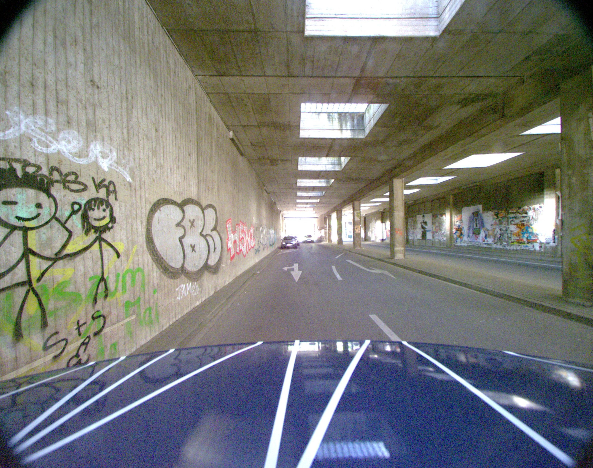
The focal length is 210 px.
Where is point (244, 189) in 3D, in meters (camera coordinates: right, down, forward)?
(-2.26, -1.99, 8.92)

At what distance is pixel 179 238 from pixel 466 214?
19.8 m

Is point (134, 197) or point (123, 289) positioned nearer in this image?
point (123, 289)

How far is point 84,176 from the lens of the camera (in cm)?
213

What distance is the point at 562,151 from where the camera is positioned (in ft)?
12.7

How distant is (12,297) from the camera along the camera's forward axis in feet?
5.14

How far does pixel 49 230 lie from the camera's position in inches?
71.7

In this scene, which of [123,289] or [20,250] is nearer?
[20,250]

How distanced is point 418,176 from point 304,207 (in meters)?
15.5

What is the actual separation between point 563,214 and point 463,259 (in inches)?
377

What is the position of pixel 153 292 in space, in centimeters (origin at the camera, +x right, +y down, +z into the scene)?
(-213, 83, 307)

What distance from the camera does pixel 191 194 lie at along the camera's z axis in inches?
170

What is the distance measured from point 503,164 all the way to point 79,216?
15.4 meters

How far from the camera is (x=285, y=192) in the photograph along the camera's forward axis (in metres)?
16.7

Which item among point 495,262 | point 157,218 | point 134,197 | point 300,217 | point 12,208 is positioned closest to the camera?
point 12,208

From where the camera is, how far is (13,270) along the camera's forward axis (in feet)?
5.18

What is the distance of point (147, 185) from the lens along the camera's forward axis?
9.97 feet

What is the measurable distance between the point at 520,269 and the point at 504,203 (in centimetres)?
726

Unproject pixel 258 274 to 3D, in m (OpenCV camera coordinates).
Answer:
(-1.70, 1.67, 9.10)

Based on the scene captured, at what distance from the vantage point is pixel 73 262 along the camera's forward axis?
201 centimetres

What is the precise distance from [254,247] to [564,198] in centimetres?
996

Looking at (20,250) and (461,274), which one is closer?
(20,250)

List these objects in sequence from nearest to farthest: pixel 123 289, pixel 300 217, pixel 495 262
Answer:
pixel 123 289
pixel 495 262
pixel 300 217
